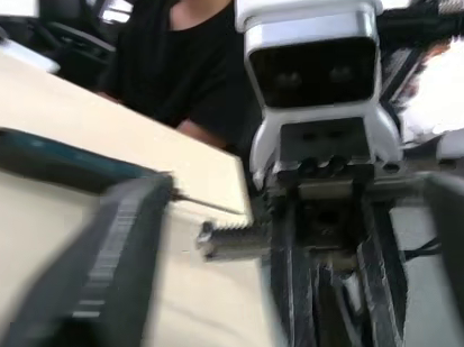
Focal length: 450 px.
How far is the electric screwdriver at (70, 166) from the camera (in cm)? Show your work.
True span ≈ 3.7 cm
Opposite edges: (66, 185), (75, 147)
Span in pixels = √((75 − 66)² + (185 − 147)²) = 39 px
Distance = focal length × true span ÷ span in pixels = 450 × 3.7 ÷ 39 = 42.7 cm
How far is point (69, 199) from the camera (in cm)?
40.7
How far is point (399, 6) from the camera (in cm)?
14.1
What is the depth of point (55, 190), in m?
0.408
